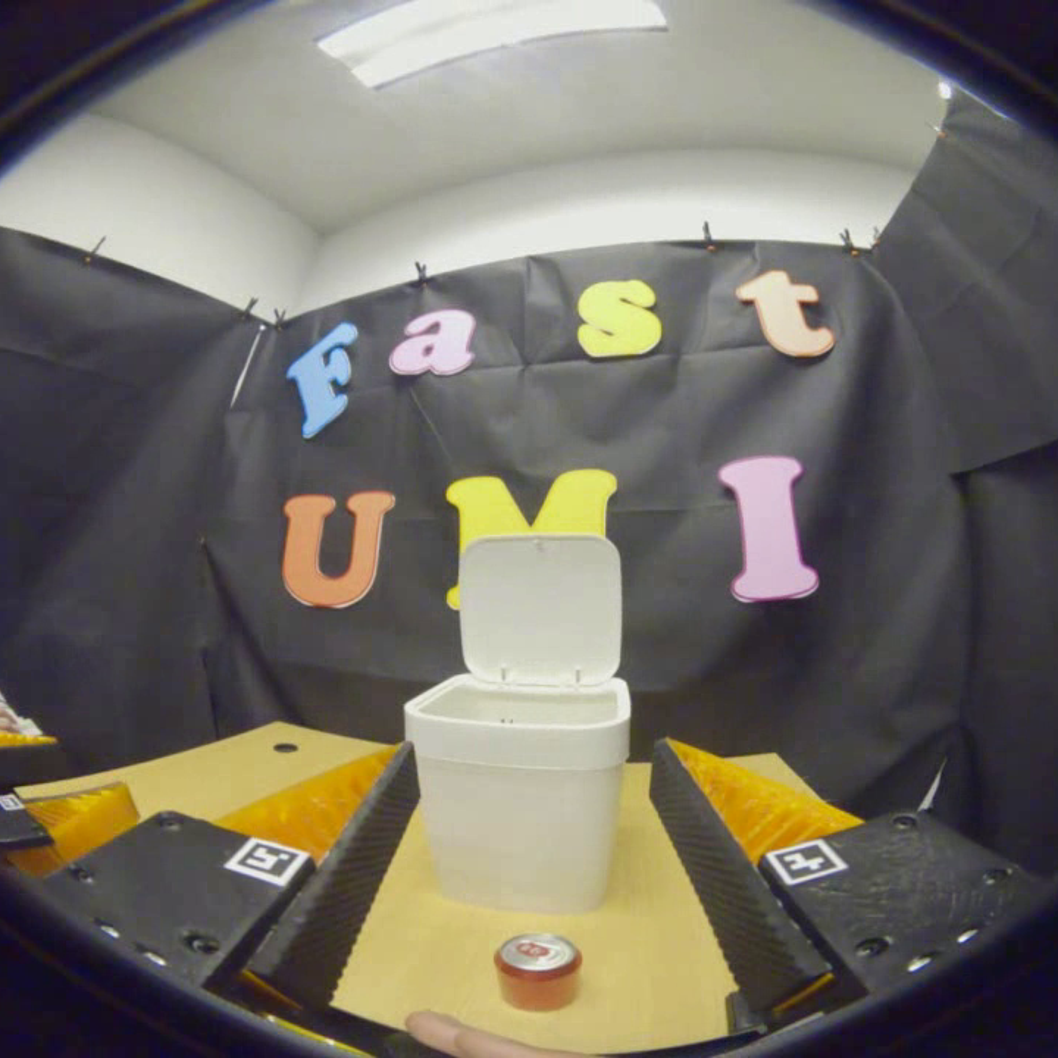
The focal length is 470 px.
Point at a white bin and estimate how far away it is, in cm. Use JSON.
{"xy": [526, 688], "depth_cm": 55.0}
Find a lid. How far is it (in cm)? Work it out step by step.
Location: (540, 578)
Endpoints: (460, 609), (620, 609)
Size in the image = 620 - 460 = 160 px
Real size ≈ 19.5 cm
Depth = focal length · real size / size in the image = 470 · 19.5 / 160 = 57.3 cm
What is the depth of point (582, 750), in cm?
35.5
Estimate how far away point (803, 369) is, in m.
0.83
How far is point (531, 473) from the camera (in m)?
0.97
